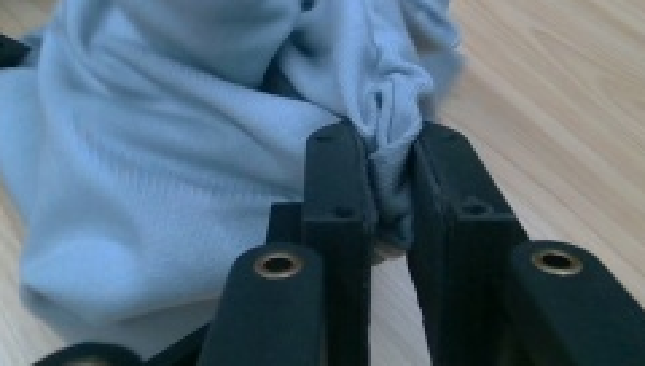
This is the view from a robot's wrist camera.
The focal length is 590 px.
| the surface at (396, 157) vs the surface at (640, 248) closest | the surface at (396, 157) |
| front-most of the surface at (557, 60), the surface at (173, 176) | the surface at (173, 176) |
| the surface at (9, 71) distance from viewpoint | 22.2 cm |
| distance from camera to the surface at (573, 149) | 23.7 cm |
